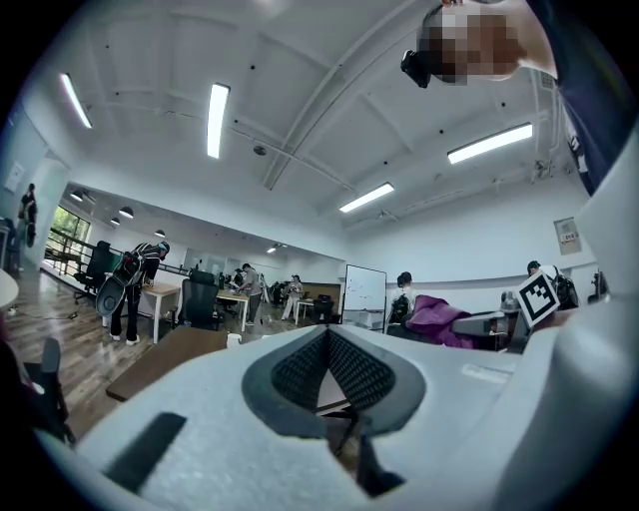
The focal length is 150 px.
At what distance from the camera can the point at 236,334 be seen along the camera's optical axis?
2.327 ft

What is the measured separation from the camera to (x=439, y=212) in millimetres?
2720

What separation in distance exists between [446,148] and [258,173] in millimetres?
3790

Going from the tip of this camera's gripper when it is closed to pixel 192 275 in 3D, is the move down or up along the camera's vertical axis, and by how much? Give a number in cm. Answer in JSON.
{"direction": "down", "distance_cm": 27.6}

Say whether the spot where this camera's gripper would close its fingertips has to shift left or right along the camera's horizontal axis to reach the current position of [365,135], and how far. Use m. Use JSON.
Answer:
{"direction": "right", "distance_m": 0.650}

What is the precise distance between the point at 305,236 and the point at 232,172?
7.876 feet

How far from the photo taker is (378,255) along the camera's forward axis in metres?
3.859

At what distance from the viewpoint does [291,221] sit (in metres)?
3.745

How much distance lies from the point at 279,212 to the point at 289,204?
1.222ft

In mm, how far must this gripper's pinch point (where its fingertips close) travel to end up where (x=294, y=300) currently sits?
4971

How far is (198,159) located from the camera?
2509 mm

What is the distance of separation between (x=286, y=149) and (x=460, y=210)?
3.602 metres

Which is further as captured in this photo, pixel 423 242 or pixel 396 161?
pixel 423 242

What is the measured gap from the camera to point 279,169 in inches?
112.86

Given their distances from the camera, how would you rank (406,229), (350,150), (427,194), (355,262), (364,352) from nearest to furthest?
(364,352)
(350,150)
(427,194)
(406,229)
(355,262)

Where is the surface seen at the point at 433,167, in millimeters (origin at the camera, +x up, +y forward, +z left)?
(1508, 2108, -1917)

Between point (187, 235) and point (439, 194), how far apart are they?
23.238 ft

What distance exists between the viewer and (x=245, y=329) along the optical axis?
2.936 m

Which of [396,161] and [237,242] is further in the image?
[237,242]

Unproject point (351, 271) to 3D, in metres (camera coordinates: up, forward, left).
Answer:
(-0.395, 3.018, -0.550)

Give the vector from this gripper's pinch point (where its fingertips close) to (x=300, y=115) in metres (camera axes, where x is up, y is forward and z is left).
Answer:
(2.059, 1.625, 0.370)

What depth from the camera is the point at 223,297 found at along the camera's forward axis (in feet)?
8.831

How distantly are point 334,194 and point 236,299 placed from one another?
3.331 meters

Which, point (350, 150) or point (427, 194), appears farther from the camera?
point (427, 194)

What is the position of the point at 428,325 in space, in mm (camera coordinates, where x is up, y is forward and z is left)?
(-128, 218, -181)

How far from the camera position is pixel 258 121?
195.7cm

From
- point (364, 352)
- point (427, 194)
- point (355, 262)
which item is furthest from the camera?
point (355, 262)
